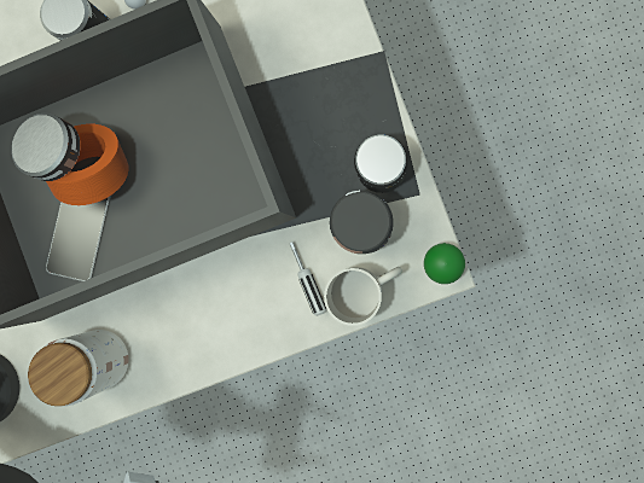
The camera sees the screwdriver near column 309, row 286 at a depth of 108.6 centimetres.
The camera sees the ball near column 444, row 263 at a depth of 103.4 centimetres.
The camera sees the phone near column 77, row 239 at a depth of 112.3 centimetres.
